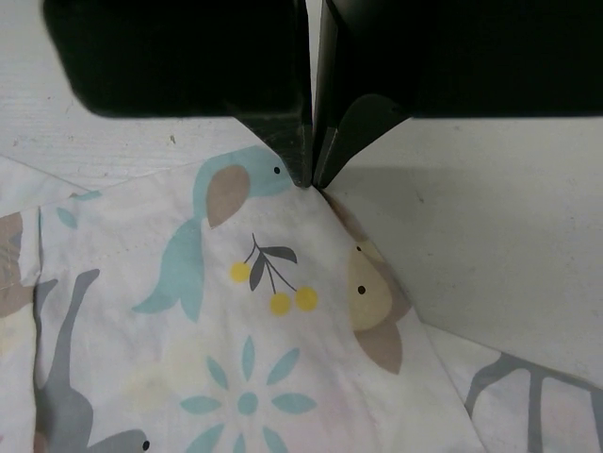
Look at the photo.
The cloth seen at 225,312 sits 128 mm from the camera.
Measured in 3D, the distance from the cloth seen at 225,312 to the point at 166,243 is 35 mm.
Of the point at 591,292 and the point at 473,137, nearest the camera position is the point at 591,292.
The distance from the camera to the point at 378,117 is 78 mm.
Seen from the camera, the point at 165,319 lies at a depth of 127 mm.
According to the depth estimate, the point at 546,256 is 138 mm from the camera.
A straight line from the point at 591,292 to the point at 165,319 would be 153 mm long.
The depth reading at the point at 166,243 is 137 mm.
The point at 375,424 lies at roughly 114 mm from the camera.
